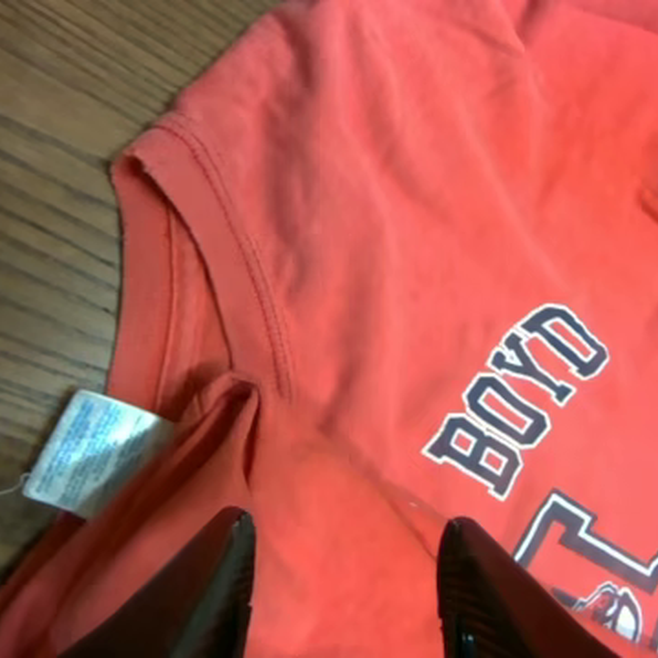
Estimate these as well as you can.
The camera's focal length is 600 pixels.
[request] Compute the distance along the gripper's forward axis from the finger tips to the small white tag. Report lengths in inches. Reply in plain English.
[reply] 2.6 in.
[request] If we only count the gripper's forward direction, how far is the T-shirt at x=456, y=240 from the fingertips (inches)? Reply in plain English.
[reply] About 6.0 in along the axis.
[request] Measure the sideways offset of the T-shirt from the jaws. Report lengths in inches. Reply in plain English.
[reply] Maybe 1.6 in to the right.
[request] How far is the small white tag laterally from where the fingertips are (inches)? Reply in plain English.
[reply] 2.6 in to the left, approximately.
